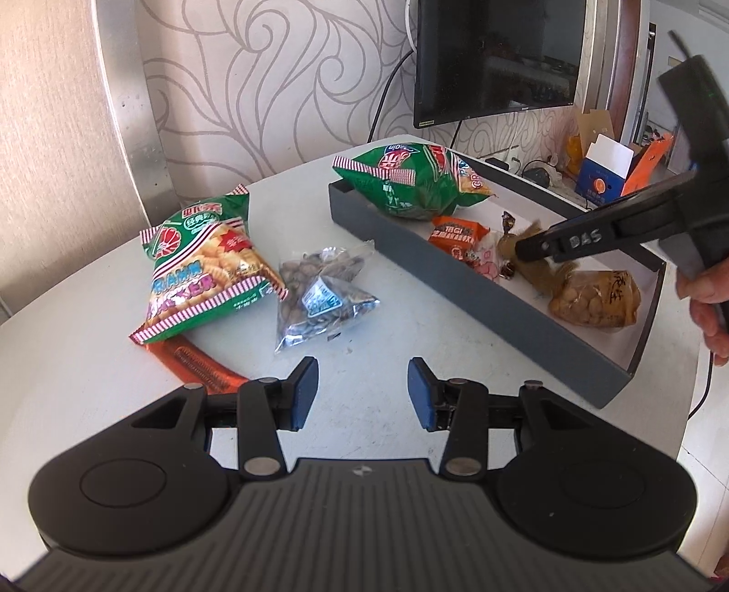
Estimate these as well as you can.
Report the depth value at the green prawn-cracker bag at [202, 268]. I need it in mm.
209

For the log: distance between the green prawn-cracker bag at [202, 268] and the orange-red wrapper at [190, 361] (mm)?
64

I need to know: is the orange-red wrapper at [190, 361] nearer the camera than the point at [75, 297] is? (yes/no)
Yes.

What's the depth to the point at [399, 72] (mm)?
601

